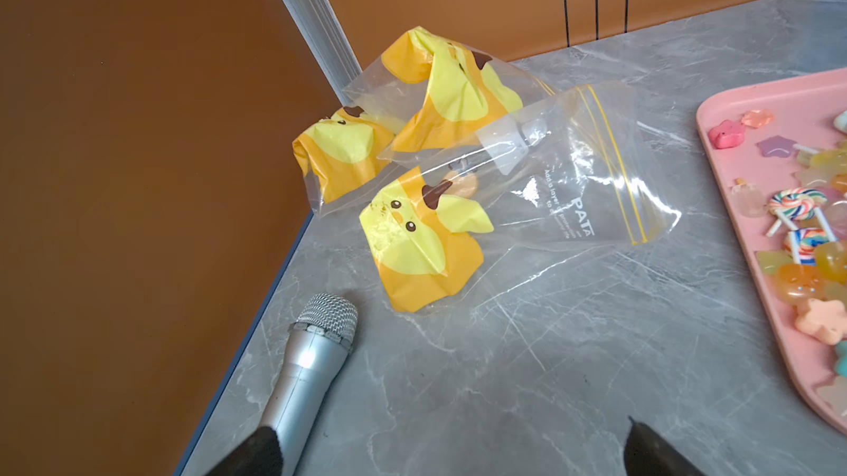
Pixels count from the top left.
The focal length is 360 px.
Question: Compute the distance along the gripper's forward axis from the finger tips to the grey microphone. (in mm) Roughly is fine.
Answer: I'd say 134 mm.

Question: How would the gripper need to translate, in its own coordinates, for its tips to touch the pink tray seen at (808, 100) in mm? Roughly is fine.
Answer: Estimate: 287 mm to the right, 55 mm up and 242 mm forward.

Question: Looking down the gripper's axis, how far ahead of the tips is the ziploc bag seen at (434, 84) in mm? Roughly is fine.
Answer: Something like 187 mm.

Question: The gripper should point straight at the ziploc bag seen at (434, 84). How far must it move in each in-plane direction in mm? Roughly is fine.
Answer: 12 mm to the left and 70 mm up, then it's aligned.

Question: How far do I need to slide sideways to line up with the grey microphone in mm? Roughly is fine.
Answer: Approximately 92 mm to the left.

